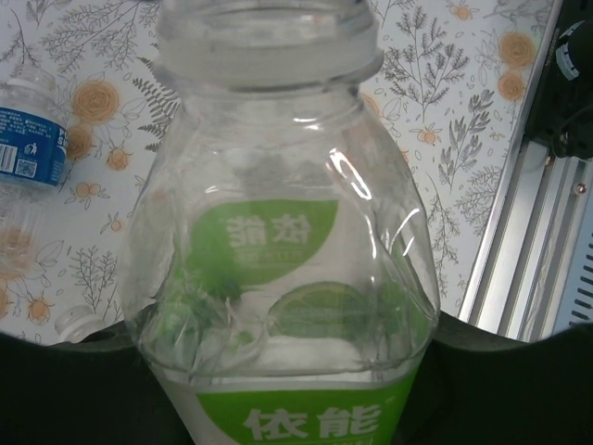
Give me the depth of pixel (328, 102). [cm] -> ~34.5 cm.
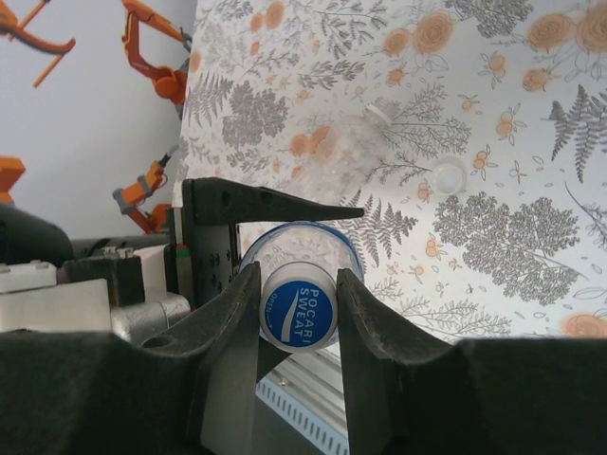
Give me the depth of pixel (544, 205). [cm] -> ~31.3 cm.
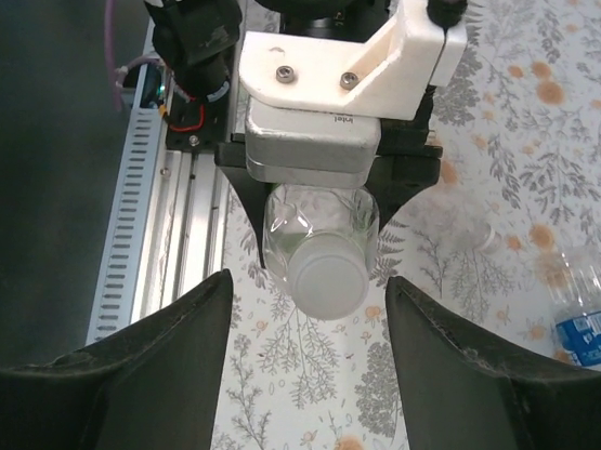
Give me the depth of pixel (305, 80). [cm] -> ~13.2 cm.
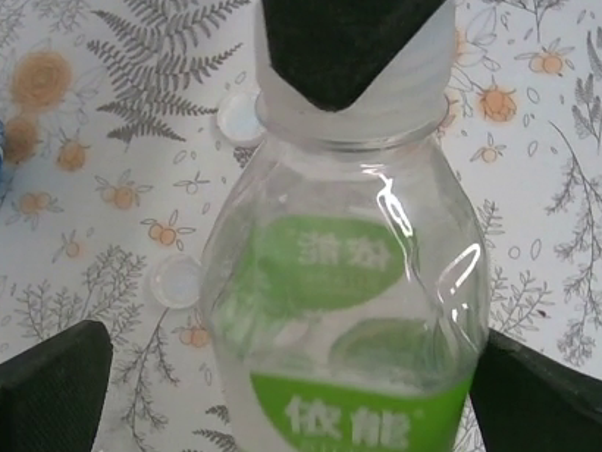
Give me the depth of pixel (510, 38). [cm] -> ~33.9 cm.
